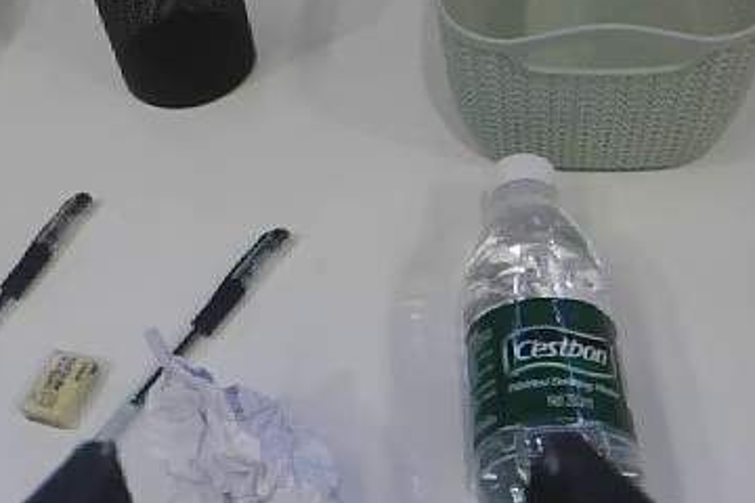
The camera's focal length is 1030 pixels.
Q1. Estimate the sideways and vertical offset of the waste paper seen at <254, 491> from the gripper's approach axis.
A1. You'd move 2.0 cm left and 15.8 cm down.

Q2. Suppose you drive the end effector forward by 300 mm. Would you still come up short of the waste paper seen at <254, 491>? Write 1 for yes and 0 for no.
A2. 0

